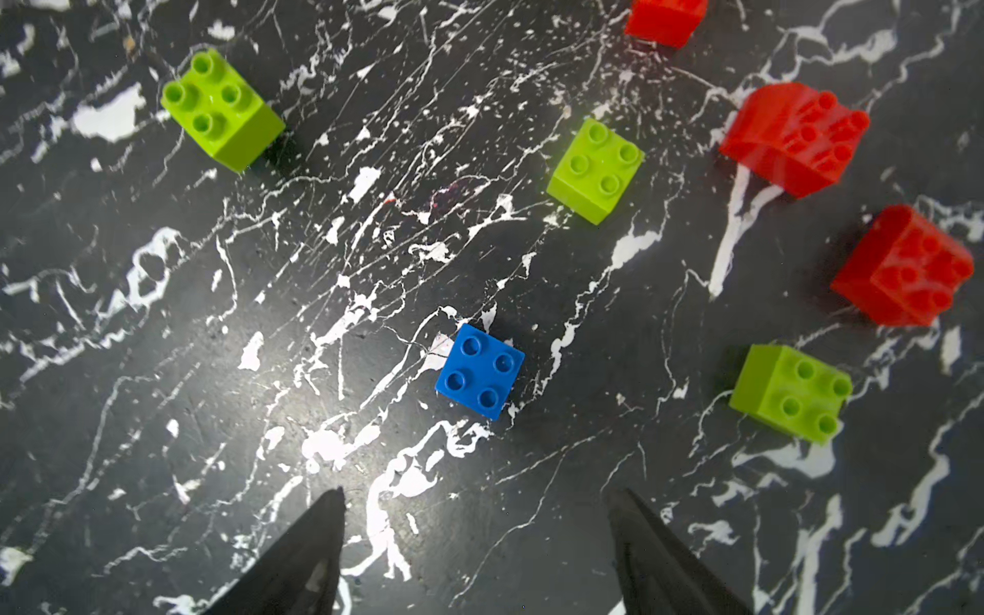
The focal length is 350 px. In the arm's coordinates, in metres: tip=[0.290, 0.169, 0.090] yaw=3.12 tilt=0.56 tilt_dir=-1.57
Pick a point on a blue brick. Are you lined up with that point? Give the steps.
Blue brick: at (479, 370)
Where the gripper would land: (482, 436)
Offset right in the picture ≈ -0.002 m
Offset up in the picture ≈ 0.031 m
Picture right, in the arm's axes = (cos(yaw), sin(yaw)) = (cos(3.12), sin(3.12)) = (-1.000, 0.022)
Picture up, in the arm's axes = (-sin(yaw), cos(yaw)) = (-0.022, -1.000)
Move = offset right × picture right + offset up × picture up = -0.002 × (-1.000, 0.022) + 0.031 × (-0.022, -1.000) = (0.001, -0.031) m
Target = tip + move = (0.290, 0.169) + (0.001, -0.031) = (0.291, 0.138) m
Length of the move = √(0.001² + (-0.031)²) = 0.031 m
Lined up (within 0.02 m)? 0.031 ≥ 0.02, so no
